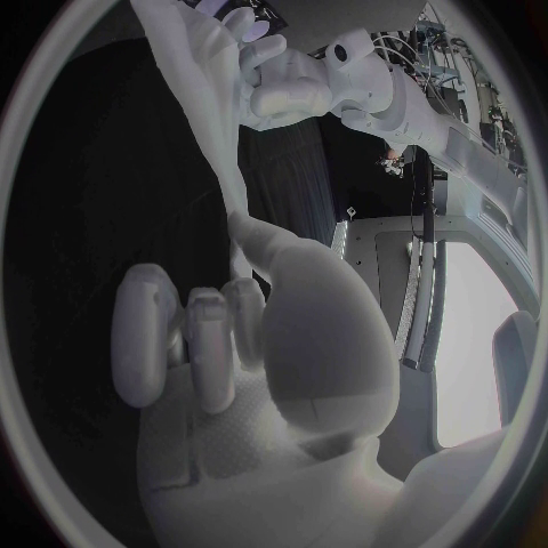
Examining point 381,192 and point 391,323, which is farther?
point 381,192

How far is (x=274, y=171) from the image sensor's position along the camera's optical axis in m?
1.021

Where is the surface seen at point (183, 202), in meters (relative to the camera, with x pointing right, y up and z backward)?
(-0.332, 0.219, -0.513)

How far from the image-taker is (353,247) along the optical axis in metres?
2.286

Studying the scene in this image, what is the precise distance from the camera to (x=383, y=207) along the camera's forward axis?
7.430 feet

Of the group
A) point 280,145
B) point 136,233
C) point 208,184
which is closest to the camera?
point 136,233

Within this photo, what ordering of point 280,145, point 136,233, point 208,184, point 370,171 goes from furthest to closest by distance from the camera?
point 370,171
point 280,145
point 208,184
point 136,233

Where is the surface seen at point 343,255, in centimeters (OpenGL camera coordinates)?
(115.9, 23.3, -225.8)

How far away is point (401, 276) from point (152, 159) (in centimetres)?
239.2

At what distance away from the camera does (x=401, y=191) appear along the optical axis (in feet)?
6.275

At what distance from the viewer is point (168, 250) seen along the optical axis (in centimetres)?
47.3

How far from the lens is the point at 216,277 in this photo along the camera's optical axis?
626 mm

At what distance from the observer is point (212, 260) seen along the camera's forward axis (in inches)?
24.30

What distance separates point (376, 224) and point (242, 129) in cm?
266.6

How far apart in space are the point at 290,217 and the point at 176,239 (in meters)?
0.980

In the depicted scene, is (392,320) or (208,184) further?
(392,320)

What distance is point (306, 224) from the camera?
5.160 feet

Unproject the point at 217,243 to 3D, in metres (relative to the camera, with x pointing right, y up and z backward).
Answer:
(-0.225, 0.104, -0.639)

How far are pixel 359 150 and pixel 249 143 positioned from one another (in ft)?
7.202

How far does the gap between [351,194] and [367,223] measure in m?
0.528

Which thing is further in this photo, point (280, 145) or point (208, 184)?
point (280, 145)

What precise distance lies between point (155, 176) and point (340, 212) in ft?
10.112

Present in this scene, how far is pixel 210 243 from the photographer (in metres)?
0.612
